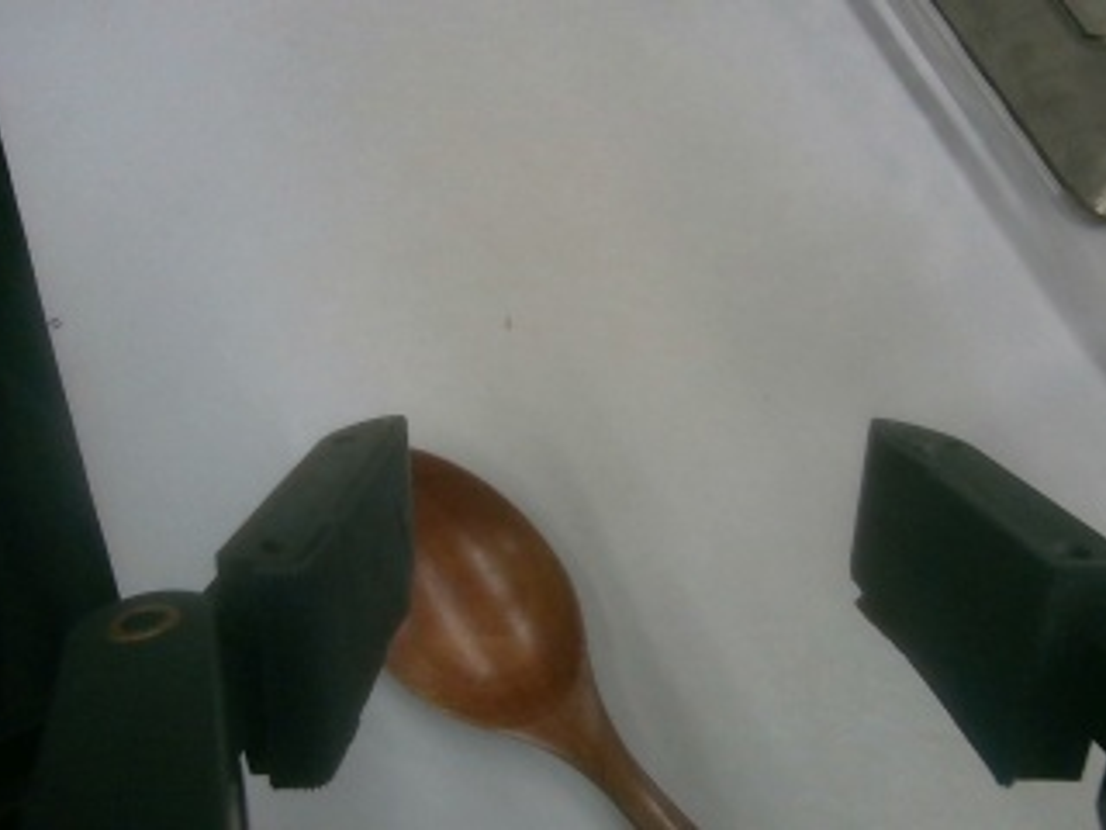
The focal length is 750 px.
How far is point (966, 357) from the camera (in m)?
0.19
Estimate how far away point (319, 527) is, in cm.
7.2
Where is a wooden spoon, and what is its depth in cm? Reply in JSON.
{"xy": [489, 655], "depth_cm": 14.8}
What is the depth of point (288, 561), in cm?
6.6
